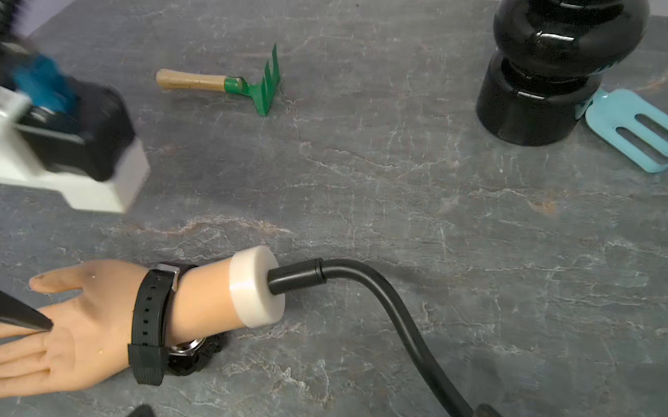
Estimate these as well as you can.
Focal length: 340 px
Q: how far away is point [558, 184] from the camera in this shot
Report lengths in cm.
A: 32.3
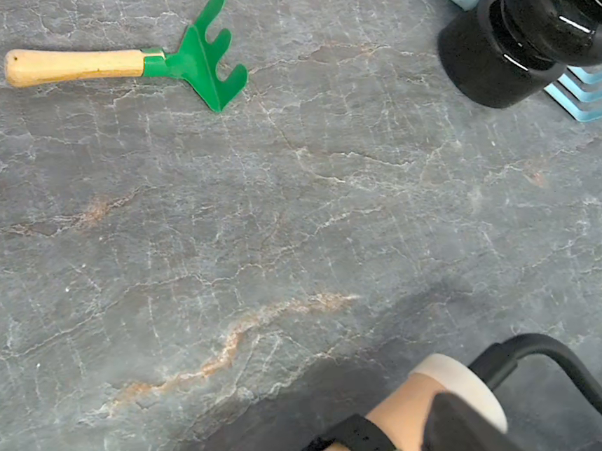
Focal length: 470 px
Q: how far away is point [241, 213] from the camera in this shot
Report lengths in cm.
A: 32.5
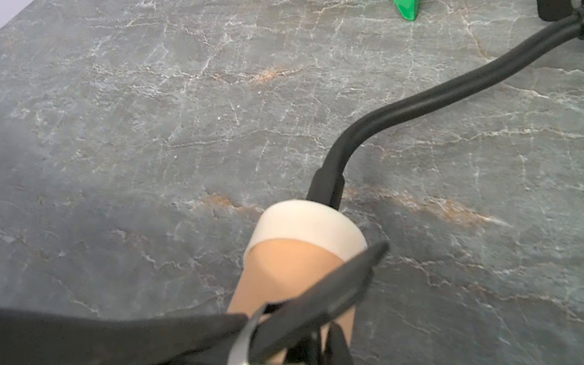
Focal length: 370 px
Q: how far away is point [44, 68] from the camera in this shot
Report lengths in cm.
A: 38.6
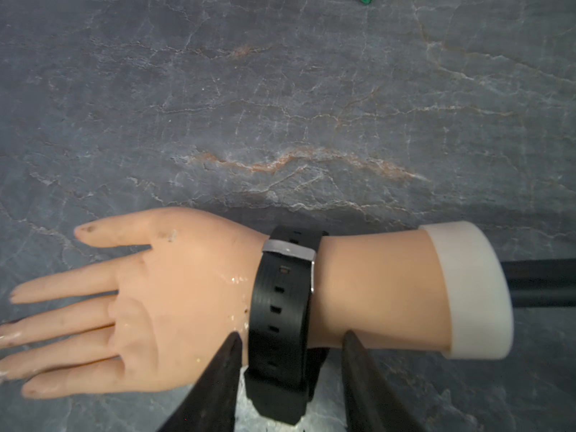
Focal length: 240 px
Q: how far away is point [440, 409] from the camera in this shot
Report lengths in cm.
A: 12.7
